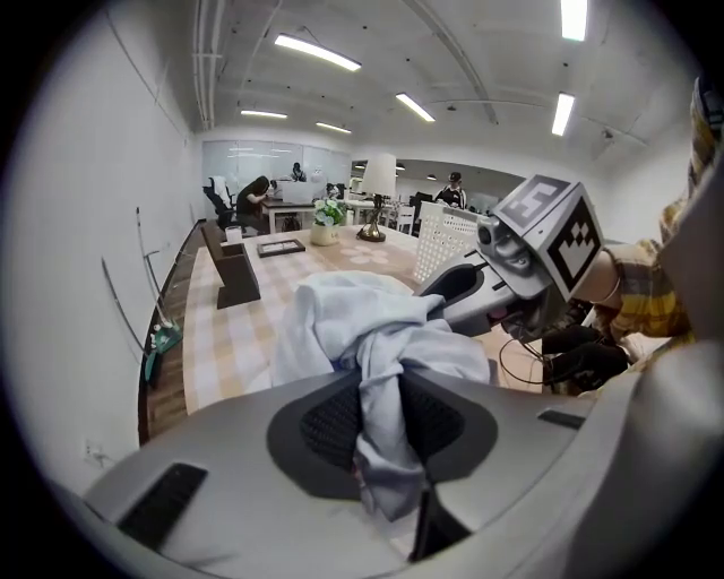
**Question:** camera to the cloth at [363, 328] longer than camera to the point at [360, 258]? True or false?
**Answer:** False

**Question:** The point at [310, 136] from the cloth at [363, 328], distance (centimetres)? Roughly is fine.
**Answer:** About 666 cm

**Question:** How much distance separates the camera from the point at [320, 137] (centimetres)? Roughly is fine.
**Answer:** About 445 cm

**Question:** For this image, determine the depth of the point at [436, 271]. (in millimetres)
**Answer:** About 196 mm

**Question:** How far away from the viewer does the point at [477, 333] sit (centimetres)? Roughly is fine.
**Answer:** About 13 cm

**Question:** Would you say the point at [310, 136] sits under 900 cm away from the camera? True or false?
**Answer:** True

